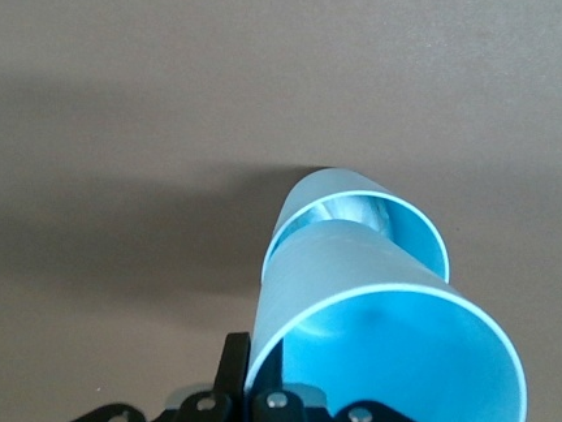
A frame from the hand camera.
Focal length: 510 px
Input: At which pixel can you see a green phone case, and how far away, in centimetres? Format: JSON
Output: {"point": null, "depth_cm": null}
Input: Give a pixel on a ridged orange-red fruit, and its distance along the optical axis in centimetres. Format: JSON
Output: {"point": null, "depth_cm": null}
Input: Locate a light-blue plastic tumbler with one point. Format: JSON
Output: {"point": [389, 369]}
